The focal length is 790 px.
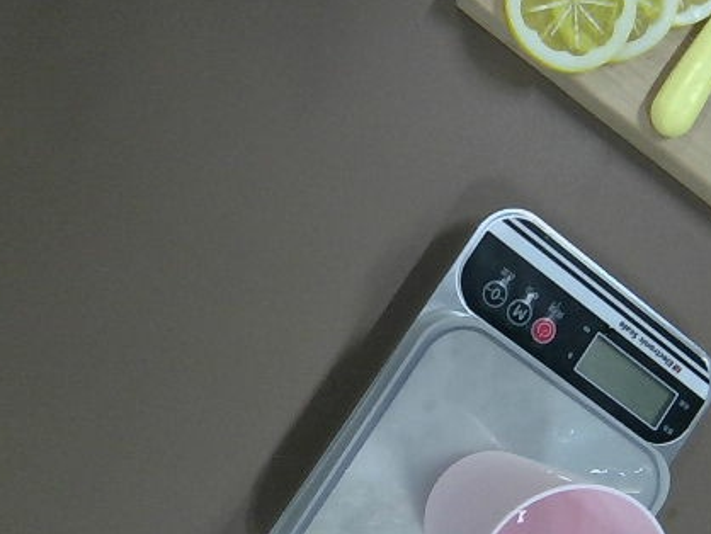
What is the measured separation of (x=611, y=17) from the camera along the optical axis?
34.9 cm

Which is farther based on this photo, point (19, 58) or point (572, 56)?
point (572, 56)

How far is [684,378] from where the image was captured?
0.373m

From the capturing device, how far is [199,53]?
0.340 meters

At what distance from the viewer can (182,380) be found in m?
0.346

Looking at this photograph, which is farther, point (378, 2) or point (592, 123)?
point (592, 123)

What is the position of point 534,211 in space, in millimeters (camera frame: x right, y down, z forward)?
(85, -26, 375)

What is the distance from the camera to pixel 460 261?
1.138ft

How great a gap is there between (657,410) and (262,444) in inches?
7.39

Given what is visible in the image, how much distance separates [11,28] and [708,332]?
1.144ft

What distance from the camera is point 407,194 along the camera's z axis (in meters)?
0.362

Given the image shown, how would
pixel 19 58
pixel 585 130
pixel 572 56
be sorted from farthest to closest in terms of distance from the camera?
1. pixel 585 130
2. pixel 572 56
3. pixel 19 58

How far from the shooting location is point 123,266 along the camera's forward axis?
0.338 m

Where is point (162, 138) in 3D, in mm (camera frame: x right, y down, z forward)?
(-81, -53, 339)

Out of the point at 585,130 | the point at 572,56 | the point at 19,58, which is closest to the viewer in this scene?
the point at 19,58

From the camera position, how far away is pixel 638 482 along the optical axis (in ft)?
1.161

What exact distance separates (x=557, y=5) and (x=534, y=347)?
0.149 m

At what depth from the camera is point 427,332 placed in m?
0.330

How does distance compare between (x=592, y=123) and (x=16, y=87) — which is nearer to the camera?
(x=16, y=87)

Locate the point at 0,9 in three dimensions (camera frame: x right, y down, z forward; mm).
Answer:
(-139, -101, 324)

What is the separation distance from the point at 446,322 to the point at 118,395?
5.67 inches

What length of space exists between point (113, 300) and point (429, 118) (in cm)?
16.0

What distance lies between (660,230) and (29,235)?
0.951 ft
